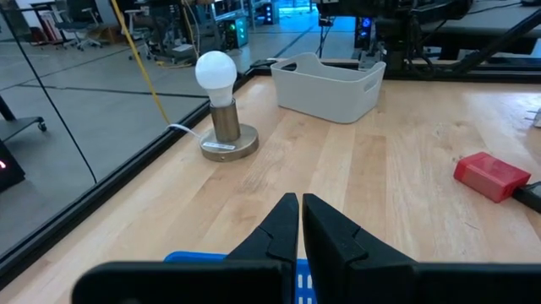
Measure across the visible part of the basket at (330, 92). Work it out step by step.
Real span ≈ 20.4 cm
Edge pixels: (274, 81), (377, 95)
Apparent span = √((377 - 274)² + (95 - 81)²) = 104 px
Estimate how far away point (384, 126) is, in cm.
48.7
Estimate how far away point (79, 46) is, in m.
5.055
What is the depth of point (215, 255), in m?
0.225
